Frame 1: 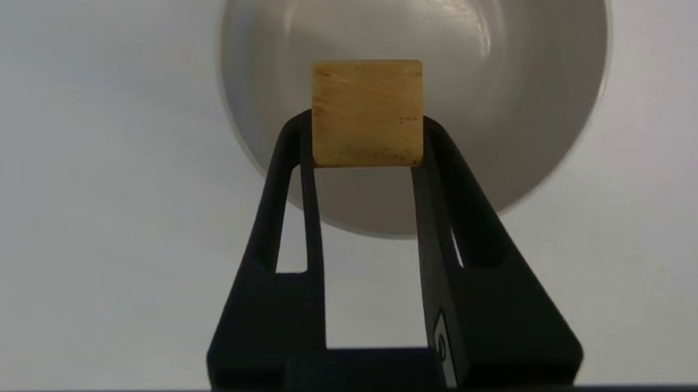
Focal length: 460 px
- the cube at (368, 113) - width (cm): 3
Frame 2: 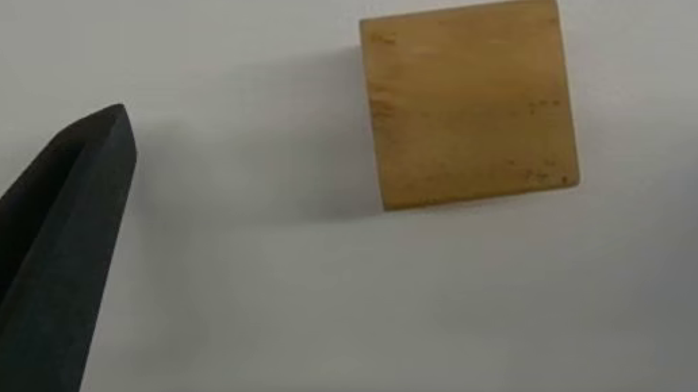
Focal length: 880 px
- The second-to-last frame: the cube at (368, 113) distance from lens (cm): 11
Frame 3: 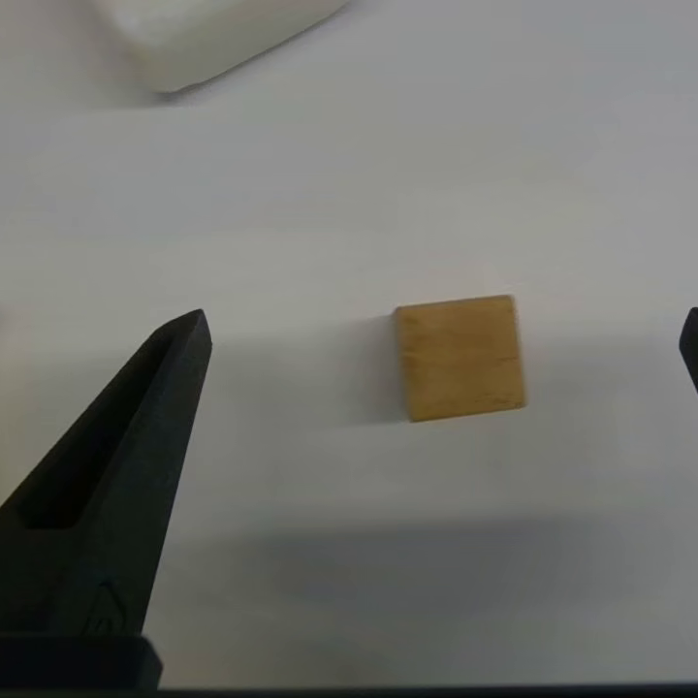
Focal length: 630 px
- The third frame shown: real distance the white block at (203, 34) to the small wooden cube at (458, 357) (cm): 10
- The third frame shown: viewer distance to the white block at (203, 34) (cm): 16
